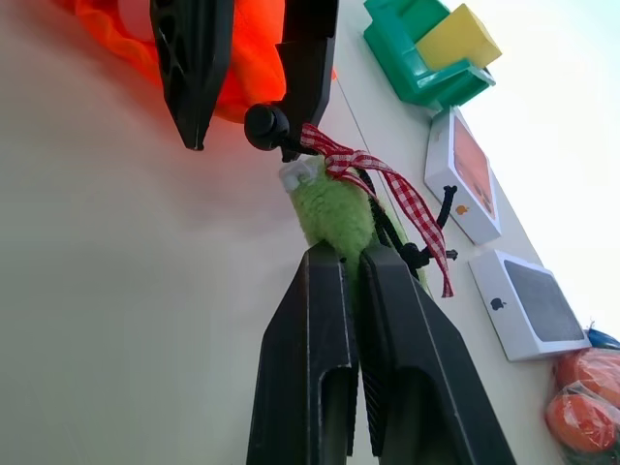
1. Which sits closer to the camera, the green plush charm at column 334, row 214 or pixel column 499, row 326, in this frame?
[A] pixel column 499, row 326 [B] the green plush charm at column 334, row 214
B
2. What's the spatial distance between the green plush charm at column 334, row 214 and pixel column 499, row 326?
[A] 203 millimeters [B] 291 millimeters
B
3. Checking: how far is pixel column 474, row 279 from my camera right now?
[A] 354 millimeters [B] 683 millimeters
A
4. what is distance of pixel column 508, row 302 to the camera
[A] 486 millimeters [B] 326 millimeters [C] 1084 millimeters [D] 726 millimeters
B
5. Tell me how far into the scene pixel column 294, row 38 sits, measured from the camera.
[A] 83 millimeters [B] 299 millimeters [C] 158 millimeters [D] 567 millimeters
C
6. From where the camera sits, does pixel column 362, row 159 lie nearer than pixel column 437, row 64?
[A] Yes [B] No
A
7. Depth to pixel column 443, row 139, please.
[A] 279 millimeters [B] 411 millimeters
B
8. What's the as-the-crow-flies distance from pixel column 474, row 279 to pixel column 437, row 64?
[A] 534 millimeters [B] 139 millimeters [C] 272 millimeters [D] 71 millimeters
C
